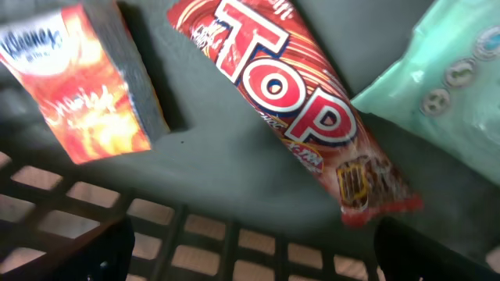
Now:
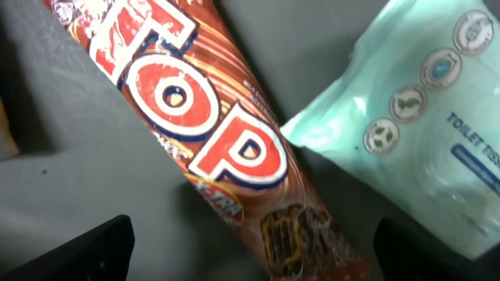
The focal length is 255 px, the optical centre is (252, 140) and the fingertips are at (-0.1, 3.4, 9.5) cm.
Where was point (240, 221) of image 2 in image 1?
[320, 169]
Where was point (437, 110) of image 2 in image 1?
[489, 76]
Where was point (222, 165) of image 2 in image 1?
[308, 131]
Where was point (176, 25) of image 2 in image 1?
[274, 37]
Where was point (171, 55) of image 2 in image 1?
[271, 58]
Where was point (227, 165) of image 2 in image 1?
[312, 130]
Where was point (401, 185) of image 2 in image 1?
[452, 137]
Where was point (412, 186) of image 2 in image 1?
[461, 138]
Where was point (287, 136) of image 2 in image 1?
[356, 106]
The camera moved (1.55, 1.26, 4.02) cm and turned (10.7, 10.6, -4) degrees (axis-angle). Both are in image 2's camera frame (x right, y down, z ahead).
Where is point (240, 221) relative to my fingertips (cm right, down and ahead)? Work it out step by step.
Match in image 1: (320, 169)
Lens distortion: small
Corrected for the turn = (320, 169) rotated by (-10.7, -10.6, 4) degrees = (269, 220)
Parallax in x = 269 - 240 = 29 px
Pixels from centre = 269 - 252 = 17 px
Depth = (focal length * move right - pixels from centre * move ahead) / parallax = (255 * 1.55 - 17 * 4.02) / 29 = (395.25 - 68.34) / 29 = 326.91 / 29 = 11.3 cm
Right of the camera = (x - centre x) * depth / focal length = (240 - 252) * 11.3 / 255 = -0.5 cm
Down from the camera = (y - centre y) * depth / focal length = (221 - 140) * 11.3 / 255 = 3.6 cm
From the fingertips = (right, down, depth) - fingertips = (-0.5, 3.6, 11.3) - (-0.1, 3.4, 9.5) = (-0.4, 0.2, 1.8) cm
Between the fingers? maybe
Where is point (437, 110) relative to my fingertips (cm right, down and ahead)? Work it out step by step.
Match in image 1: (489, 76)
Lens distortion: small
Corrected for the turn = (489, 76) rotated by (-10.7, -10.6, 4) degrees = (411, 143)
Parallax in y = 143 - 110 = 33 px
Pixels from centre = 143 - 140 = 3 px
Depth = (focal length * move down - pixels from centre * move ahead) / parallax = (255 * 1.26 - 3 * 4.02) / 33 = (321.3 - 12.06) / 33 = 309.24 / 33 = 9.4 cm
Right of the camera = (x - centre x) * depth / focal length = (437 - 252) * 9.4 / 255 = 6.8 cm
Down from the camera = (y - centre y) * depth / focal length = (110 - 140) * 9.4 / 255 = -1.1 cm
From the fingertips = (right, down, depth) - fingertips = (6.8, -1.1, 9.4) - (-0.1, 3.4, 9.5) = (6.9, -4.5, -0.1) cm
Between the fingers? no
